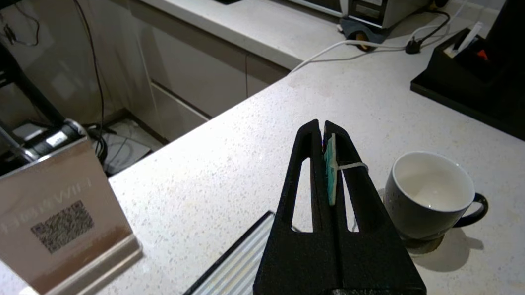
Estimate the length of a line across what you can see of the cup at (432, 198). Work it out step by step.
True span ≈ 9.6 cm
Edge pixels: (410, 152), (448, 229)
Span in pixels = √((448 - 410)² + (229 - 152)²) = 86 px
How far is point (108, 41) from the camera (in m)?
1.43
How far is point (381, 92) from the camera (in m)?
0.66
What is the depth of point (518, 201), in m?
0.47
